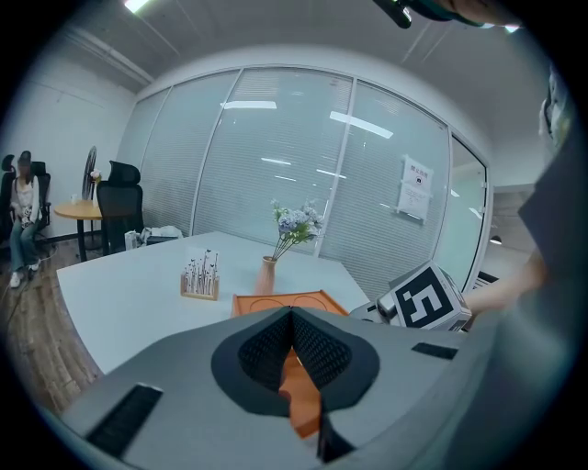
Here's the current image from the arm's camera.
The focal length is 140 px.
When the spot at 291,285 and the spot at 173,229 are compared by distance to the camera, the closer is the spot at 291,285.
The camera sees the spot at 185,301 at a depth of 11.3 inches.
Between the spot at 234,267 and the spot at 292,130, the more distant from the lens is the spot at 292,130.
The image puts the spot at 163,229 at a depth of 39.1 inches.
